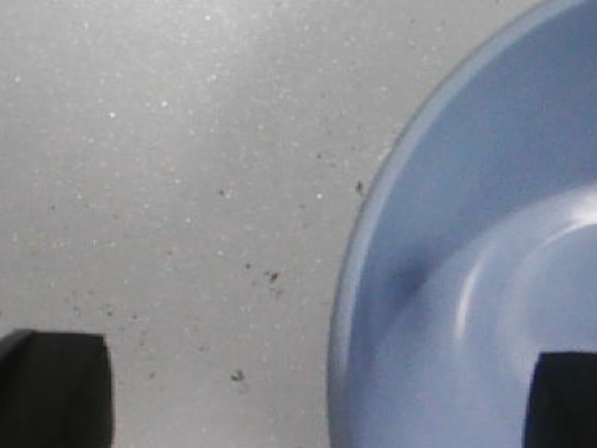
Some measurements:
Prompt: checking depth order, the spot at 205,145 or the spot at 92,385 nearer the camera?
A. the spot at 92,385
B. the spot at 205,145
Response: A. the spot at 92,385

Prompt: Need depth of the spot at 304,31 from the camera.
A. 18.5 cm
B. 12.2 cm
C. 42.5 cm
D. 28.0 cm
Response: A. 18.5 cm

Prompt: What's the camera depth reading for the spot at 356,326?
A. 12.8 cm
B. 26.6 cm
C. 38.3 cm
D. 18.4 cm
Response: A. 12.8 cm

